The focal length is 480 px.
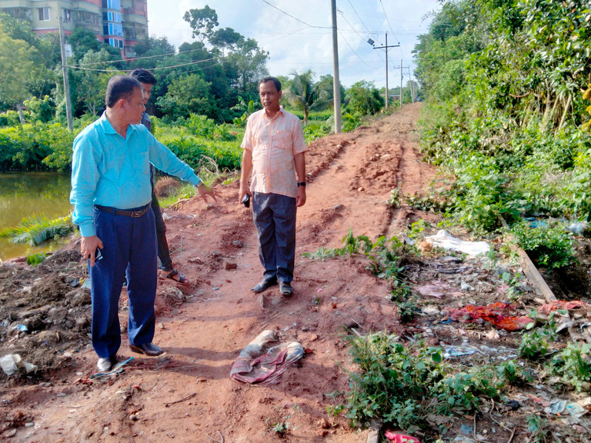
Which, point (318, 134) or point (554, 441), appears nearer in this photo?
point (554, 441)

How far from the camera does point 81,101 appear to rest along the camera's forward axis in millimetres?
33802

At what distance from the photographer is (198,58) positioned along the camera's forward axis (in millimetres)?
40907

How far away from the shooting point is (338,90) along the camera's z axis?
815 inches

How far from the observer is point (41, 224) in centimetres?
1032

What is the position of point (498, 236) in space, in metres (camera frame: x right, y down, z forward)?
(2.43, 0.18, 5.86)

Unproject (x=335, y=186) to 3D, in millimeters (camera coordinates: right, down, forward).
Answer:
(778, -690, 9561)

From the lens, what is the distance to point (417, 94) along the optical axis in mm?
71077

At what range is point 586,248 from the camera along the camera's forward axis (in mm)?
5534

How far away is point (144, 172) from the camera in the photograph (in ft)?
10.5

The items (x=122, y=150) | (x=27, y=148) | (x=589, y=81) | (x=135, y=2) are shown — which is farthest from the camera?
(x=135, y=2)

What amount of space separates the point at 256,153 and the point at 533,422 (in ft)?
9.13

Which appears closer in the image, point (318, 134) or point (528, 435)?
point (528, 435)

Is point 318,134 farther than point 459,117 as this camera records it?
Yes

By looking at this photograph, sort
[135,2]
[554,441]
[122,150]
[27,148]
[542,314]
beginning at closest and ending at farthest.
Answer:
[554,441] → [122,150] → [542,314] → [27,148] → [135,2]

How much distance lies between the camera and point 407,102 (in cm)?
5743

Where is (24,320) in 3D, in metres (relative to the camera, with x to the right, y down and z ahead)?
(-2.28, 0.83, 4.00)

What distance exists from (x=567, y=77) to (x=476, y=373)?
25.3 feet

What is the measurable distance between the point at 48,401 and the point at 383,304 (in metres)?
2.54

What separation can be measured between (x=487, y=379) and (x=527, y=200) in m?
4.10

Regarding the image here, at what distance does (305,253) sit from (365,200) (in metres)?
3.13

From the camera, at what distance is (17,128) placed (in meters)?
22.8

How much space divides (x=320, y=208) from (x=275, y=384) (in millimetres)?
4770
